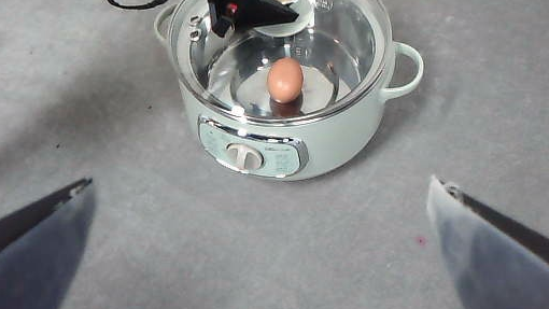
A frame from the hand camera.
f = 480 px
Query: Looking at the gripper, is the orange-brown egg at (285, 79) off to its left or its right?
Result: right
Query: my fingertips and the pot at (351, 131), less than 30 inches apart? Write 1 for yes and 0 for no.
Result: 1
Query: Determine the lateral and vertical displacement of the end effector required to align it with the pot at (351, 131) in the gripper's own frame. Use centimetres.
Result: 8.3 right; 14.4 down
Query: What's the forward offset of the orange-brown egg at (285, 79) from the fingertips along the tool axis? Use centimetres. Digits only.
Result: 40.8
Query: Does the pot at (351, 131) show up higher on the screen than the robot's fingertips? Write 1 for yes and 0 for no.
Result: 1
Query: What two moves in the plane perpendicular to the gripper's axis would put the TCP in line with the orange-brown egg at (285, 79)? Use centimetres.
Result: 1.5 right; 10.8 down
